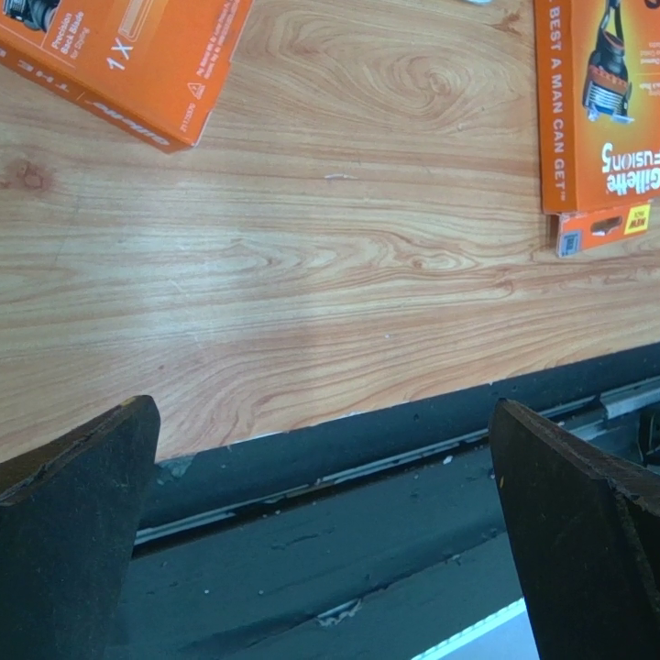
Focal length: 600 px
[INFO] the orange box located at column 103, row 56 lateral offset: Left 0.073 metres.
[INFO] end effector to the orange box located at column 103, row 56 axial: 0.111 metres.
